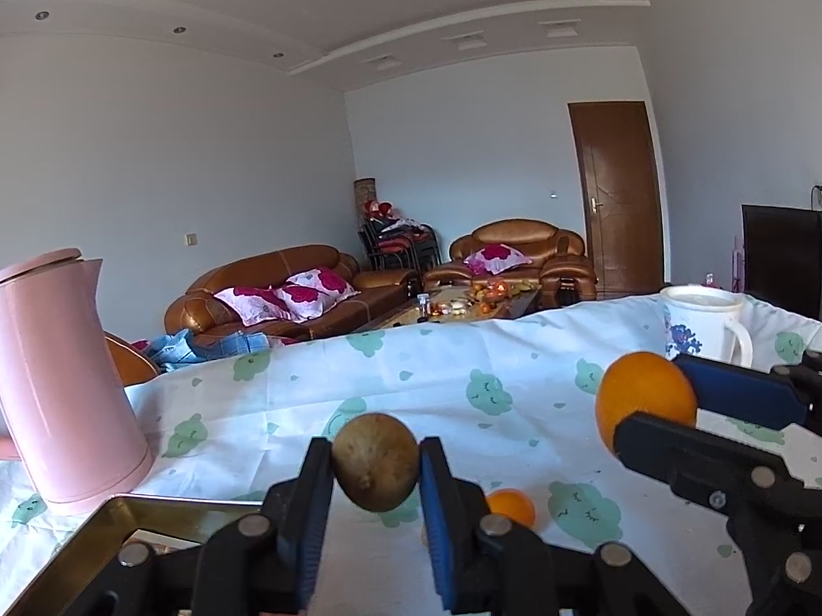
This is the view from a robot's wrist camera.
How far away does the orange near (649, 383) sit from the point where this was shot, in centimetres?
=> approx. 10.2 cm
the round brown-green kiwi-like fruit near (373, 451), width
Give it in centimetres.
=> approx. 2.4 cm
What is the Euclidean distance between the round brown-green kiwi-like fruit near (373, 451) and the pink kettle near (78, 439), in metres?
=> approx. 0.314 m
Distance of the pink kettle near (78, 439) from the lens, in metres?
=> approx. 0.274 m
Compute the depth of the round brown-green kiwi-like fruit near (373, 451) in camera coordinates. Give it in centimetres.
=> approx. 10.6 cm
